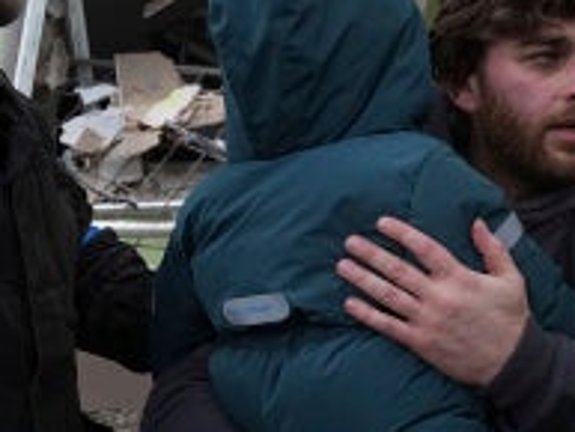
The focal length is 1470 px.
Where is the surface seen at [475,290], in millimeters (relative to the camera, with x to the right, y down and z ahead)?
(206, 83, 1621)

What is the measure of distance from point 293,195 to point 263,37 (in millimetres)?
187

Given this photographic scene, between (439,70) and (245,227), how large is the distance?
0.41 m

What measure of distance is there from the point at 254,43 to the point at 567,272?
0.49 m

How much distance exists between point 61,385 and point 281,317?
0.40 m

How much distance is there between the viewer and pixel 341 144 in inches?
68.3

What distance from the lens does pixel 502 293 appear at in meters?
1.63

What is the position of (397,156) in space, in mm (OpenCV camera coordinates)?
(126, -68, 1697)

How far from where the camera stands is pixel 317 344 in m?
1.68

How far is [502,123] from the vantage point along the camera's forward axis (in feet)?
6.25

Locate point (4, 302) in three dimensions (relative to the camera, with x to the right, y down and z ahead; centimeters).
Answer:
(-34, 10, 187)

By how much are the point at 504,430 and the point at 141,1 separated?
6117 millimetres

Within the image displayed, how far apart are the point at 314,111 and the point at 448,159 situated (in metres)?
0.17

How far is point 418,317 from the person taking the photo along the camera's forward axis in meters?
1.62

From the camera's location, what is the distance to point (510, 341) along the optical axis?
162 cm

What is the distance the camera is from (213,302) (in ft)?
5.82

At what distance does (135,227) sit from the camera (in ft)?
20.3

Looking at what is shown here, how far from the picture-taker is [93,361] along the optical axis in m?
5.10
